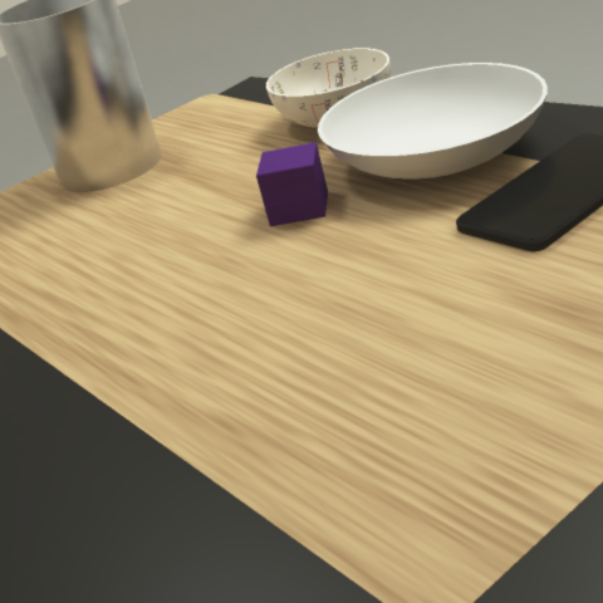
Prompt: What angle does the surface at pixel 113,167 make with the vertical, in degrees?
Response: 2°

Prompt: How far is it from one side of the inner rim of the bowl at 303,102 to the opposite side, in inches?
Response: 4.1 inches

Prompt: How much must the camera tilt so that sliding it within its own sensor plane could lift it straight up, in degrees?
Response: 30°

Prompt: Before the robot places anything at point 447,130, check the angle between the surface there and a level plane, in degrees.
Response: 2°

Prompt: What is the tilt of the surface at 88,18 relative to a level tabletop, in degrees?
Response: 89°

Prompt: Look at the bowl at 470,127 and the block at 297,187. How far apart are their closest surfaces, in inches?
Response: 0.2 inches

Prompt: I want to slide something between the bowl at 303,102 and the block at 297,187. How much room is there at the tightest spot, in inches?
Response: 3.8 inches

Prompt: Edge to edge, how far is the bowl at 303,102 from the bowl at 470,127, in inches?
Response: 0.2 inches

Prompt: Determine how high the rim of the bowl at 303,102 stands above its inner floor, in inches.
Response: 1.6 inches

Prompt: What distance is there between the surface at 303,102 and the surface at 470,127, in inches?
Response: 5.5 inches

